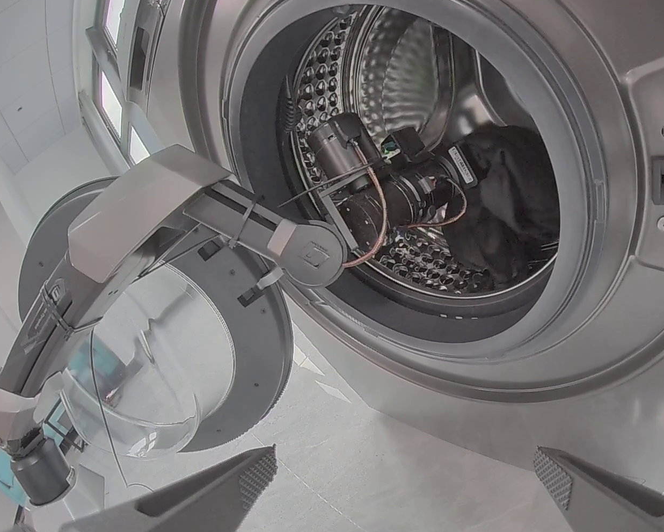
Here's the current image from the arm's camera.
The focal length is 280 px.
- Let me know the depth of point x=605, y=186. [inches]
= 3.3
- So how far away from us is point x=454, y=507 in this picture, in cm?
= 32.9
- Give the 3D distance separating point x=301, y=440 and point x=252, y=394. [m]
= 0.355
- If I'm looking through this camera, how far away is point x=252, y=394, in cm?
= 41.4
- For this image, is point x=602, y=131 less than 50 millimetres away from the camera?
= No
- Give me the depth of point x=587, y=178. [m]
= 0.089
